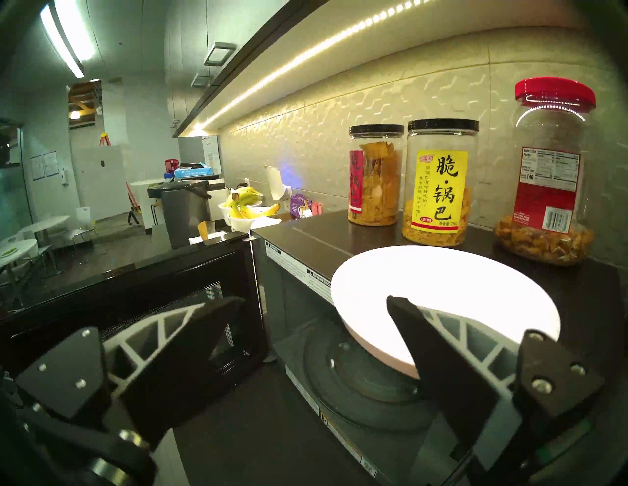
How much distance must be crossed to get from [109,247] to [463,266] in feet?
16.59

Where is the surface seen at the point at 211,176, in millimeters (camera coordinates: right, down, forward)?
(-637, -394, 1485)

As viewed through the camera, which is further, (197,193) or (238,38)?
(197,193)

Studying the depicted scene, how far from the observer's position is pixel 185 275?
0.35m

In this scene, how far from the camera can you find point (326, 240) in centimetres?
37.3

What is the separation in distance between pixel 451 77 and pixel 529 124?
24.1 centimetres

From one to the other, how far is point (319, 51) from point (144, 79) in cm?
503.9

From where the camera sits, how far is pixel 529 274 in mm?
240

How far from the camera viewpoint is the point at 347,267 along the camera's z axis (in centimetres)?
23.3

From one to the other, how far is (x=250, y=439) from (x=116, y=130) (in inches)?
211.33

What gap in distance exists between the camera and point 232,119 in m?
1.35

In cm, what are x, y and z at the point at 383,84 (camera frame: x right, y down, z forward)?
(17.6, -37.0, 54.0)

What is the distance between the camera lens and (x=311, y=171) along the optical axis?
0.87 metres

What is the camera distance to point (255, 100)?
0.91 m

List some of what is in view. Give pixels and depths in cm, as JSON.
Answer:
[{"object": "door", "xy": [136, 298], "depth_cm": 29.9}, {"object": "plate", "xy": [424, 288], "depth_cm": 24.0}]

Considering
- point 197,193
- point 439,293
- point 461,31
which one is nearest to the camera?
point 439,293

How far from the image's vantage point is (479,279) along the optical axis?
0.735ft

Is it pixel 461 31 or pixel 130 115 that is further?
pixel 130 115
